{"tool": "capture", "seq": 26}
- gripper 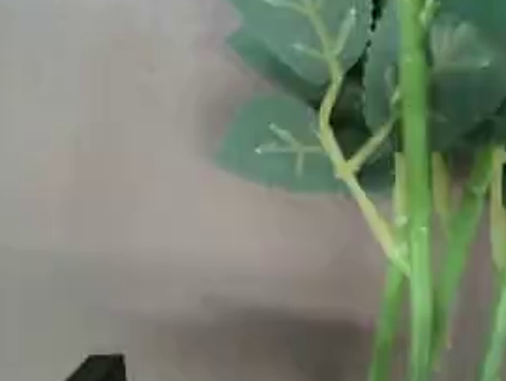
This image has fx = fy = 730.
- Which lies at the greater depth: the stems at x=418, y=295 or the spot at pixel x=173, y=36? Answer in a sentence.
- I think the spot at pixel x=173, y=36.
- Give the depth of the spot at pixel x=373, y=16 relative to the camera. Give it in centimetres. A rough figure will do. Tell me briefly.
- Roughly 15 cm from the viewpoint.
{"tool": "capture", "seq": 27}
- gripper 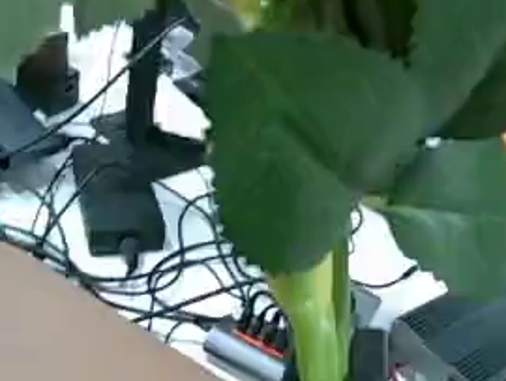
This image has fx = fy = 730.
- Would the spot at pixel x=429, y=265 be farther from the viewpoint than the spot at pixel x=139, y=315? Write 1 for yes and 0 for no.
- 0
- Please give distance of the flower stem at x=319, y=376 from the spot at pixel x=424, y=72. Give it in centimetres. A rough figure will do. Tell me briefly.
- Approximately 6 cm.
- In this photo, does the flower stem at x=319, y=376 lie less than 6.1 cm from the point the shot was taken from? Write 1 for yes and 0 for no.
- 0
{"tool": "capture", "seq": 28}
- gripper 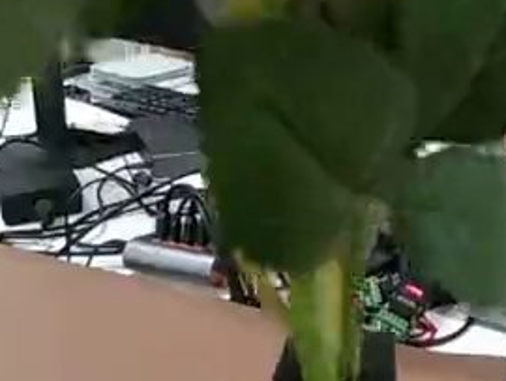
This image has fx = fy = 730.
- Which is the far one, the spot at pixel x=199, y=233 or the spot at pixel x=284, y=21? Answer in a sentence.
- The farther one is the spot at pixel x=199, y=233.
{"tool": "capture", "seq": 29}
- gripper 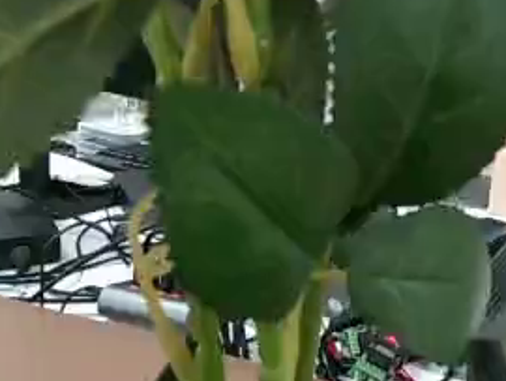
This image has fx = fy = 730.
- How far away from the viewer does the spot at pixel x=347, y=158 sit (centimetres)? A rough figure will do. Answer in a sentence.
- It's roughly 9 cm from the lens.
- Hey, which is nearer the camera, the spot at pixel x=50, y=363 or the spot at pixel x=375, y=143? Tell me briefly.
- Going with the spot at pixel x=375, y=143.
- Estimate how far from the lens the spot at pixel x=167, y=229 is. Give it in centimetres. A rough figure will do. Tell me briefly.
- Looks like 9 cm.
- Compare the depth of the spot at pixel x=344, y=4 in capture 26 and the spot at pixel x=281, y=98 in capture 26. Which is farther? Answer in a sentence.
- The spot at pixel x=281, y=98 in capture 26 is the farther one.
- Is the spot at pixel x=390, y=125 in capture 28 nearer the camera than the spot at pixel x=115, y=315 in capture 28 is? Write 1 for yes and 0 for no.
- 1
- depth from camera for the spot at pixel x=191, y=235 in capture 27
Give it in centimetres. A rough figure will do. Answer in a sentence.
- The spot at pixel x=191, y=235 in capture 27 sits about 91 cm away.
